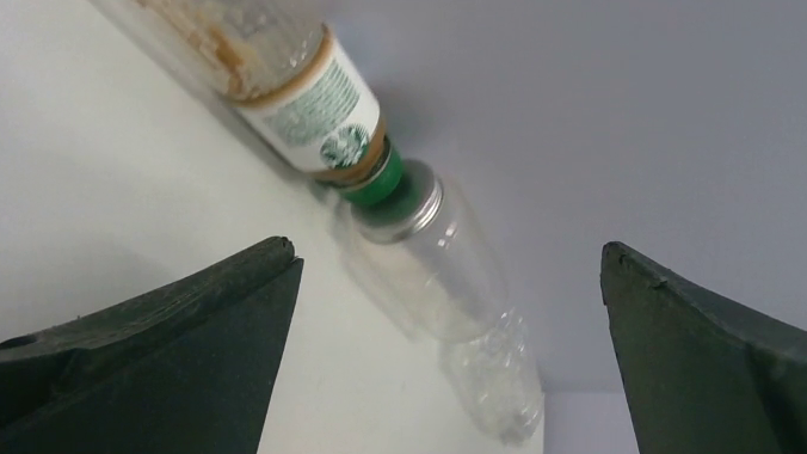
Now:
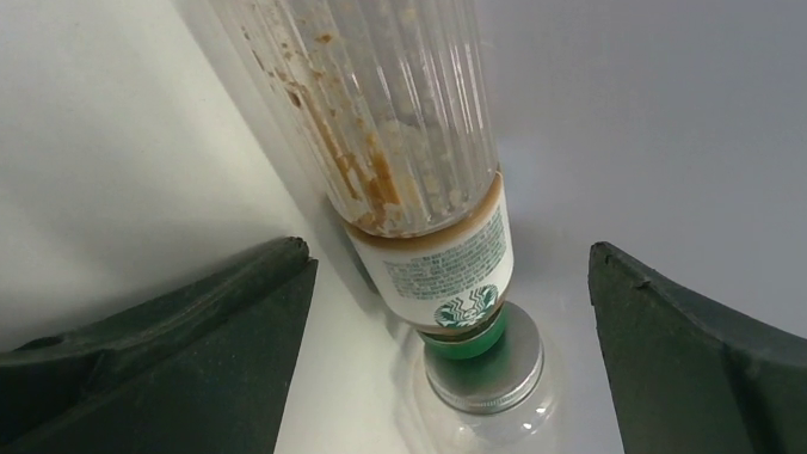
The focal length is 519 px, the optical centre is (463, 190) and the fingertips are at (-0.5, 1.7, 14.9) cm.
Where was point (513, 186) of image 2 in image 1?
[365, 54]
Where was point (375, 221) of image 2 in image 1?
[238, 84]
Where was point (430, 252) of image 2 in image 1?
[287, 100]
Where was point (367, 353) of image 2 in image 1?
[297, 214]
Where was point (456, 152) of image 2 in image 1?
[269, 15]
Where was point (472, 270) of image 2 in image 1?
[330, 112]
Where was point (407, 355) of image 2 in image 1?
[341, 218]
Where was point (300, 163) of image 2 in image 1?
[179, 59]
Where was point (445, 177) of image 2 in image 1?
[269, 37]
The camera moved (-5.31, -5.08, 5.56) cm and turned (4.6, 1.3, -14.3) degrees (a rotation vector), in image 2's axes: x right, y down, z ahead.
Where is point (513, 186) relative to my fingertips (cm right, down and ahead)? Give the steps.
Same point in image 1: (365, 54)
Lens distortion: small
With the camera's turn undone = (365, 54) rotated by (-4.6, -1.3, 14.3) degrees = (386, 76)
Disparity in x = 386 - 513 = -127 px
Pixels from centre = 386 - 463 = -77 px
Depth = (focal length × move right - pixels from centre × move ahead) / disparity = (519 × (-5.31) - (-77) × 5.56) / (-127) = (-2755.89 - (-428.12)) / (-127) = -2327.77 / (-127) = 18.3 cm
Right of the camera = (x - centre x) × depth / focal length = (513 - 463) × 18.3 / 519 = 1.8 cm
Down from the camera = (y - centre y) × depth / focal length = (186 - 190) × 18.3 / 519 = -0.1 cm
Offset = (right, down, depth) - fingertips = (1.8, -0.1, 18.3) - (-0.5, 1.7, 14.9) = (2.3, -1.8, 3.4) cm
Between the fingers? no
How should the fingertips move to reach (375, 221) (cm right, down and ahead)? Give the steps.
Same point in image 1: (238, 84)
Lens distortion: small
With the camera's turn undone = (238, 84) rotated by (-4.6, -1.3, 14.3) degrees = (256, 73)
Disparity in y = 73 - 221 = -148 px
Pixels from centre = 73 - 190 = -117 px
Depth = (focal length × move down - pixels from centre × move ahead) / disparity = (519 × (-5.08) - (-117) × 5.56) / (-148) = (-2636.52 - (-650.52)) / (-148) = -1986 / (-148) = 13.4 cm
Right of the camera = (x - centre x) × depth / focal length = (375 - 463) × 13.4 / 519 = -2.3 cm
Down from the camera = (y - centre y) × depth / focal length = (221 - 190) × 13.4 / 519 = 0.8 cm
Offset = (right, down, depth) - fingertips = (-2.3, 0.8, 13.4) - (-0.5, 1.7, 14.9) = (-1.8, -0.9, -1.5) cm
Between the fingers? maybe
